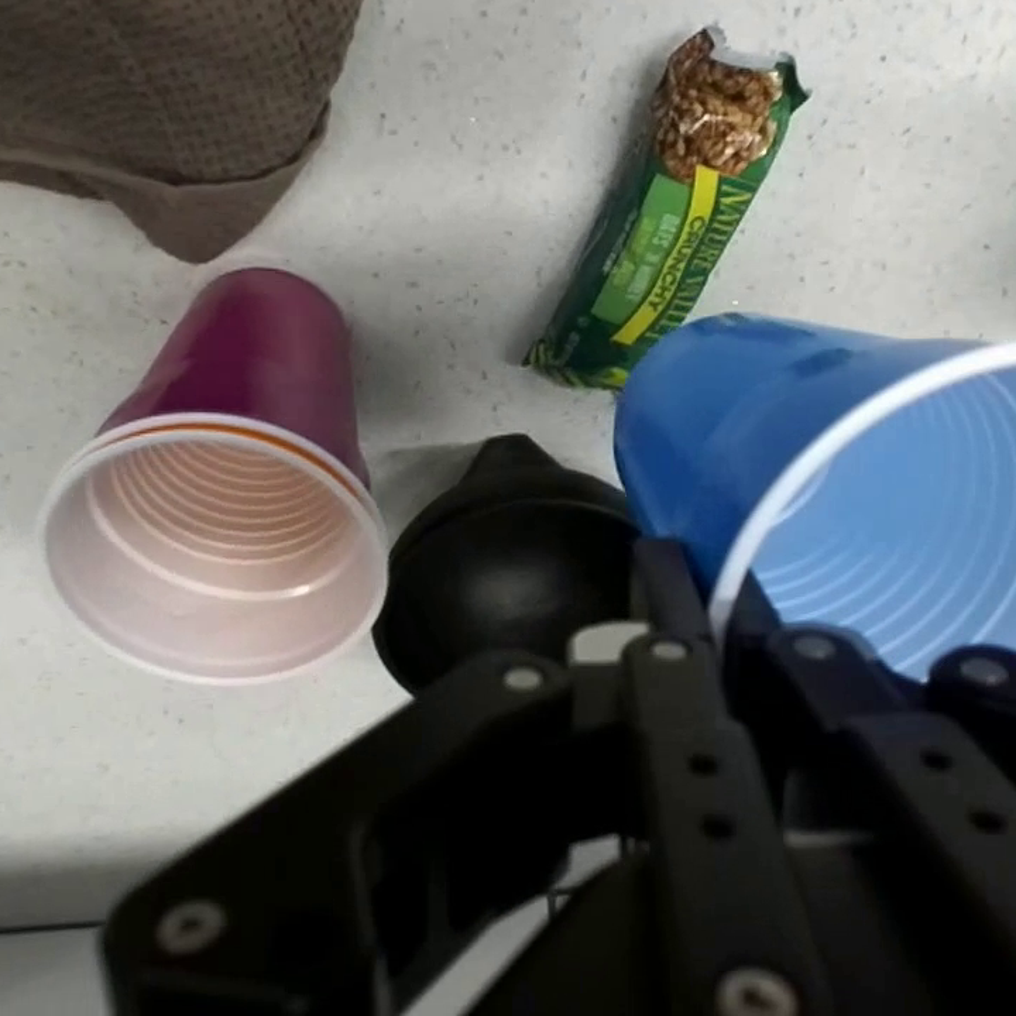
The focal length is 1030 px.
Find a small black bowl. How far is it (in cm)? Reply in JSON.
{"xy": [512, 565], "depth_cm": 41.6}
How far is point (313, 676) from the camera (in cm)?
49.9
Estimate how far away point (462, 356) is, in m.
0.390
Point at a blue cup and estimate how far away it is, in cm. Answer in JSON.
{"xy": [764, 411], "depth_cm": 16.0}
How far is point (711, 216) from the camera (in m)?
0.332
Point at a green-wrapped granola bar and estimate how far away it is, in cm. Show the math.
Location: (658, 242)
Endpoints: (590, 387), (747, 55)
Span in pixels = sqrt((747 - 590)**2 + (387 - 55)**2) = 367 px
Actual span ~ 12.0 cm
Depth = focal length * actual span / span in pixels = 1030 * 12.0 / 367 = 33.7 cm
